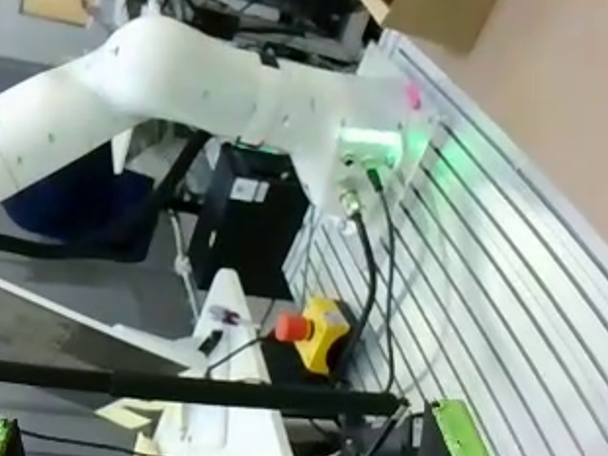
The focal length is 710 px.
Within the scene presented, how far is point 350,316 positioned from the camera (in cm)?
97.5

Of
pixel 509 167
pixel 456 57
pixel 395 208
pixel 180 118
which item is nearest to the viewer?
pixel 456 57

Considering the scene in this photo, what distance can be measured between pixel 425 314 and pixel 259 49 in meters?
1.90

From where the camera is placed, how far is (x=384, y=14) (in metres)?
0.56

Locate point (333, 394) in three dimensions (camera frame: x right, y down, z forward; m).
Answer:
(0.029, 0.152, 0.647)

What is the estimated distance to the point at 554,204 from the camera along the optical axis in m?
0.67

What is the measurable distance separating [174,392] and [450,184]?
41.9 cm

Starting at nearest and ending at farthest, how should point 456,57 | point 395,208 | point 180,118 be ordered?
point 456,57 → point 180,118 → point 395,208

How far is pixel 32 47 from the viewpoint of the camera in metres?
5.01

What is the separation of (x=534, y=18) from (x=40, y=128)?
52.7 cm

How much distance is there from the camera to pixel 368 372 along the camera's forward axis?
0.91m

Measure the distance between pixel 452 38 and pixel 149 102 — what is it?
361mm

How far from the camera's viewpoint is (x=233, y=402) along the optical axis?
0.60 metres

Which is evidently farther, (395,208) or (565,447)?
(395,208)

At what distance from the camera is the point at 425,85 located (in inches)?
34.97

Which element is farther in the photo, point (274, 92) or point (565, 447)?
point (274, 92)

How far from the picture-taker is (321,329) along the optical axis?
0.94 meters

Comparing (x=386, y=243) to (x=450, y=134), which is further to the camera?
(x=386, y=243)

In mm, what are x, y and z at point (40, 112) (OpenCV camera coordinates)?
(-290, -130, 747)

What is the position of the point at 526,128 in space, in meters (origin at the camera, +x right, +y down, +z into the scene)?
(0.165, -0.072, 0.505)

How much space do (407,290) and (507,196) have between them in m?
0.20

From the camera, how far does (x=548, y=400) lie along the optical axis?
634 mm
